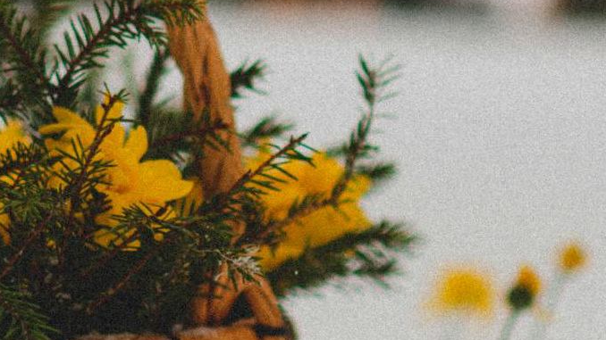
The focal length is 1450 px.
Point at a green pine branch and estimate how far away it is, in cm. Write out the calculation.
Pixel: (346, 259)
Opposite edges: (271, 284), (416, 237)
Size in pixels = sqrt((416 - 271)^2 + (284 - 237)^2) = 152 px
Actual size ≈ 8.0 cm
Depth = focal length * actual size / size in pixels = 1450 * 8.0 / 152 = 76.3 cm
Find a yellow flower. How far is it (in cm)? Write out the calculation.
Pixel: (120, 161)
Opposite edges: (54, 110), (166, 203)
Size in pixels = sqrt((166 - 54)^2 + (203 - 110)^2) = 146 px
Actual size ≈ 6.7 cm
Depth = focal length * actual size / size in pixels = 1450 * 6.7 / 146 = 66.5 cm
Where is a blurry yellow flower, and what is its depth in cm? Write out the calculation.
Pixel: (316, 219)
Opposite edges: (258, 263), (357, 175)
Size in pixels = sqrt((357 - 258)^2 + (263 - 175)^2) = 132 px
Actual size ≈ 7.0 cm
Depth = focal length * actual size / size in pixels = 1450 * 7.0 / 132 = 76.9 cm
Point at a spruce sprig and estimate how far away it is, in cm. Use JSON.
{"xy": [78, 40], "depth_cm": 66.7}
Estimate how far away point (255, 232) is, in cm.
71.9
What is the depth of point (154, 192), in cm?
67.0
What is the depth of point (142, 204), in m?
0.667
